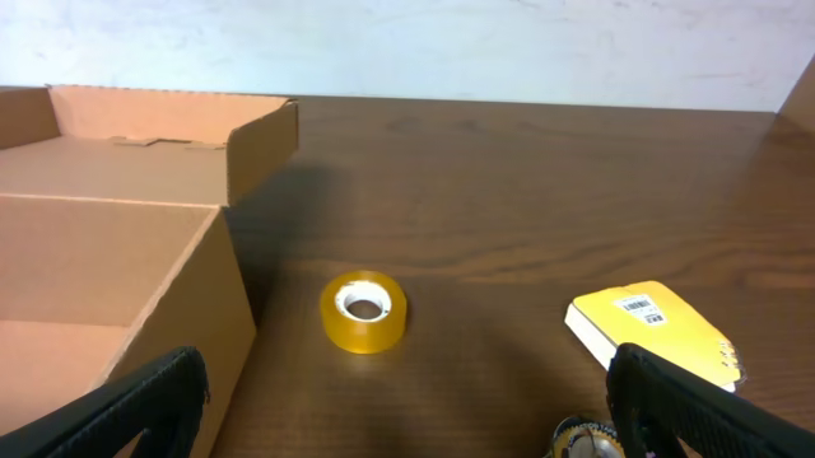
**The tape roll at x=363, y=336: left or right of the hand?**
left

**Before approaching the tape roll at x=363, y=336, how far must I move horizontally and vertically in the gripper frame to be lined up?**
left by 1.0 in; down by 3.6 in

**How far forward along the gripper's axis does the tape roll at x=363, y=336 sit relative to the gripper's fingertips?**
5.0 in

